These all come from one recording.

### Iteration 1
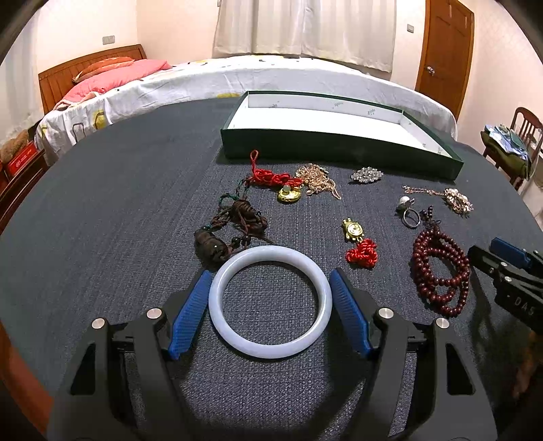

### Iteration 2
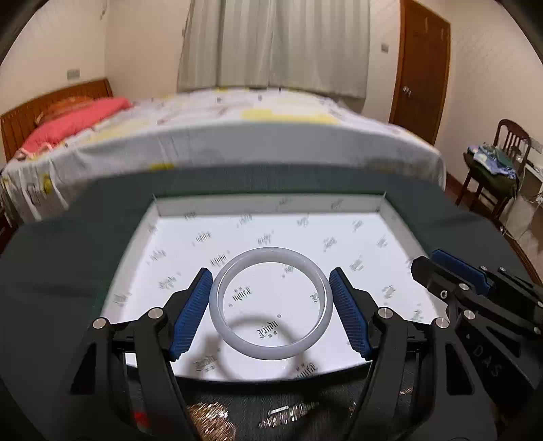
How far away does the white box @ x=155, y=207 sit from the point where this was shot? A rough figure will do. approximately 10 inches
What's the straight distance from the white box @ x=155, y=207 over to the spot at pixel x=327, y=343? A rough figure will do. approximately 10 inches
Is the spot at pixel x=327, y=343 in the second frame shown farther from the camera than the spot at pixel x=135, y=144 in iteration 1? no
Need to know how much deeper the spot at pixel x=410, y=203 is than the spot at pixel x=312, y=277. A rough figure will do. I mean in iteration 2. approximately 9 inches
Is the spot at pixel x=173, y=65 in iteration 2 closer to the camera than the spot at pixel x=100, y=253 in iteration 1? no
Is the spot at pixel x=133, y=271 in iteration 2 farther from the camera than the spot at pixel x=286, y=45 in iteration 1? no
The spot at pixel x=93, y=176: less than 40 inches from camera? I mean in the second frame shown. yes
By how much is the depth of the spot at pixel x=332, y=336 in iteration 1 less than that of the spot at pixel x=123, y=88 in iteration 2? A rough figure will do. 49 inches
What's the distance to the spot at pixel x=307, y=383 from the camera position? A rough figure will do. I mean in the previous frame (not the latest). approximately 3 inches
